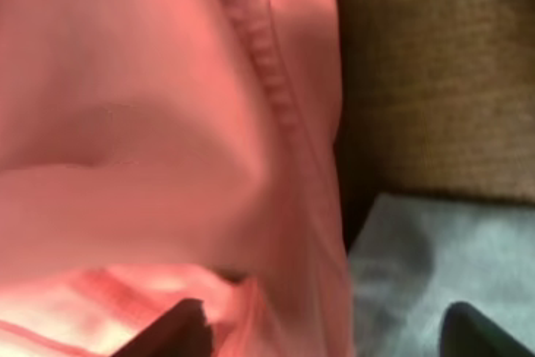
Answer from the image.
sideways move needed to align with the pink hem at pixel (x=285, y=182)?
0.8cm to the left
Project the fingertip-to-pink hem at pixel (x=285, y=182) vector onto the approach axis: how long is it?
2.3cm
Say whether the arm needs to shift left or right to align with the pale grey-blue garment at pixel (x=503, y=297).
(1) right
(2) left
(1)
on the wrist cam picture how far up or down is the pink hem at pixel (x=285, y=182) from where the fingers aim
2.0cm up
By how much should the gripper move forward to bring its tips level with the pale grey-blue garment at pixel (x=503, y=297)?
1.2cm
